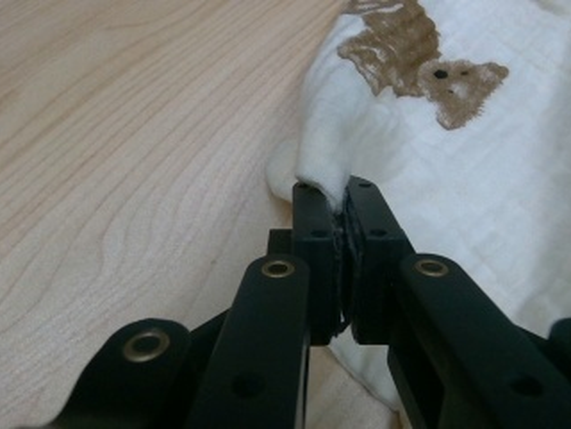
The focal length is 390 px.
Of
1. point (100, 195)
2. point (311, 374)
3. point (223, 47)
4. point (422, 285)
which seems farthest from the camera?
point (223, 47)

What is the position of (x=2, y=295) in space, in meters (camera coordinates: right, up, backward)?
(-0.089, -0.026, -0.125)

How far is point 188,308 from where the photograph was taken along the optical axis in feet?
0.408

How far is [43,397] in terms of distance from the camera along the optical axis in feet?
0.377

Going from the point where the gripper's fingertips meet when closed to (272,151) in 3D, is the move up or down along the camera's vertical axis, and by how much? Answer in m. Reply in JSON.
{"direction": "up", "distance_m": 0.026}

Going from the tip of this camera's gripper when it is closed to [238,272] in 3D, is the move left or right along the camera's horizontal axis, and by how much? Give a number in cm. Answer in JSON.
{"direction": "left", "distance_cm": 3.1}

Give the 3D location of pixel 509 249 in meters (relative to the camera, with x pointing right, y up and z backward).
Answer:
(0.079, -0.012, -0.132)

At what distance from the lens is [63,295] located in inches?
4.94

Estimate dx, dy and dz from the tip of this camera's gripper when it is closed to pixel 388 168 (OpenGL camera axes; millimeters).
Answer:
(22, 18, -26)

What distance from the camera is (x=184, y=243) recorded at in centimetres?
13.2

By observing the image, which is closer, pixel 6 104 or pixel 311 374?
pixel 311 374

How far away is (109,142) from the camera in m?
0.146

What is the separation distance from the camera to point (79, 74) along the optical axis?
15.7 centimetres

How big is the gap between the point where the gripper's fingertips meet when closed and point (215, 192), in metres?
0.050

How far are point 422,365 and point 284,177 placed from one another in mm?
82

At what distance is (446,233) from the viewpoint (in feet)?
0.441

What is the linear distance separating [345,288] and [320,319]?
0.034ft

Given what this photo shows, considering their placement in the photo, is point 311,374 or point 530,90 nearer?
point 311,374

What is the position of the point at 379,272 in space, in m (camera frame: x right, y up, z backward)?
(0.019, -0.012, -0.078)

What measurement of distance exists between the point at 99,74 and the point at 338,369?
142mm

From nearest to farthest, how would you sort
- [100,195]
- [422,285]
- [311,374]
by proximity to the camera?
1. [422,285]
2. [311,374]
3. [100,195]

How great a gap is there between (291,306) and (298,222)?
2.6 cm

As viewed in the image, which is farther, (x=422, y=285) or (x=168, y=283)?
(x=168, y=283)

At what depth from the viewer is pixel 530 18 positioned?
17.3cm

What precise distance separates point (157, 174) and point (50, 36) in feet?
0.265

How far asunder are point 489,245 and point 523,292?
1.9 cm

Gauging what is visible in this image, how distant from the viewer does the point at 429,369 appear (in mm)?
66
